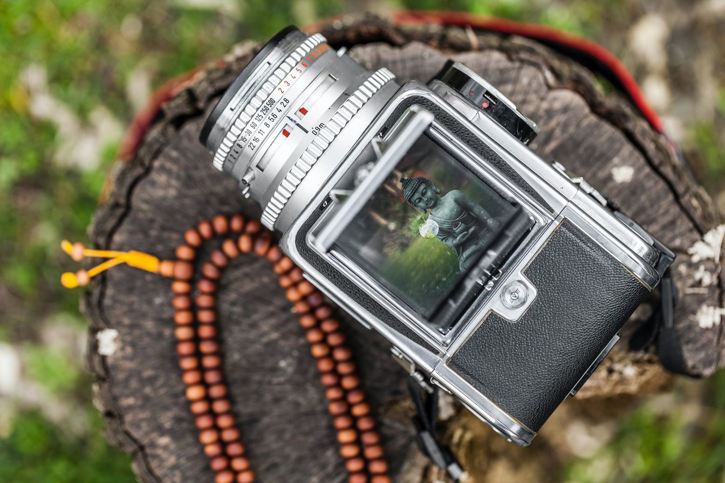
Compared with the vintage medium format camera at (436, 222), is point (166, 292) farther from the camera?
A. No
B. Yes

B

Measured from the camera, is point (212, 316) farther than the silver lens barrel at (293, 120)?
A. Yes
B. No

A

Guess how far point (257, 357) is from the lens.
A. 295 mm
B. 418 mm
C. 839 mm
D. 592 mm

B

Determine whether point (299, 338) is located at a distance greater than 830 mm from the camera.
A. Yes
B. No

B

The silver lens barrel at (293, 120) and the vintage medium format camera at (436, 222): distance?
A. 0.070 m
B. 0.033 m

A

